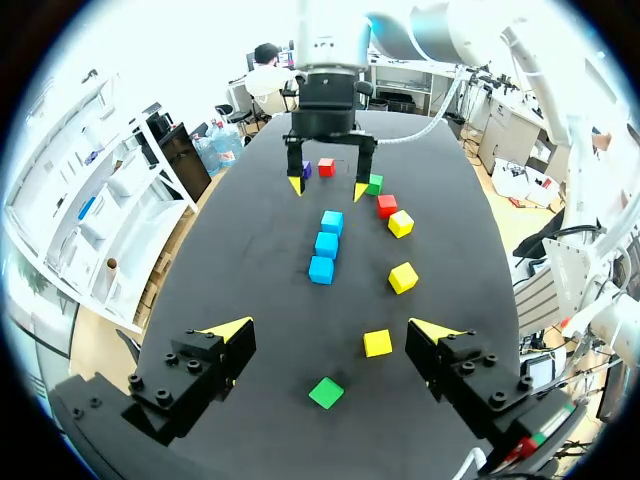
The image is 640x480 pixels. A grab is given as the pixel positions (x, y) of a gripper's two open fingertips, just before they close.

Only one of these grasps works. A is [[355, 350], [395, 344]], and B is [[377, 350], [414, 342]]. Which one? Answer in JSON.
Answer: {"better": "A", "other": "finger_hits_object"}

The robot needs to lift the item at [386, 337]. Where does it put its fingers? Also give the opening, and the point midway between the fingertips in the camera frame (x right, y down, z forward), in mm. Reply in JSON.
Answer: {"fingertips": [[356, 348], [394, 342]], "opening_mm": 53, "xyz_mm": [62, 134, 253]}

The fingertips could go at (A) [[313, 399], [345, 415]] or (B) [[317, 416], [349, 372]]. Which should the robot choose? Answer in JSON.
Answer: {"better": "B", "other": "finger_hits_object"}

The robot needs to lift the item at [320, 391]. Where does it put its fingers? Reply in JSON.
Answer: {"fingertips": [[313, 379], [343, 403]]}

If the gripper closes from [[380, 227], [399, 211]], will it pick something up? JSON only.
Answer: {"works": false, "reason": "slips"}

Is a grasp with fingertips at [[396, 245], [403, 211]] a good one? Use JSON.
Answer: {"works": true}

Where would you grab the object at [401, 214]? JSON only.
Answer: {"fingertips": [[386, 238], [419, 225]]}

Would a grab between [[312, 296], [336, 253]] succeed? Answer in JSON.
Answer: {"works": false, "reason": "blocked"}

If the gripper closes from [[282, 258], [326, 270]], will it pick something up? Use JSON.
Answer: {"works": false, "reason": "finger_hits_object"}

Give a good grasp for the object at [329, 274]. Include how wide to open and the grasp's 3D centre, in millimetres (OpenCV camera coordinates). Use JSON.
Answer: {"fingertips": [[305, 272], [340, 274]], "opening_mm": 54, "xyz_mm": [-10, 44, 322]}

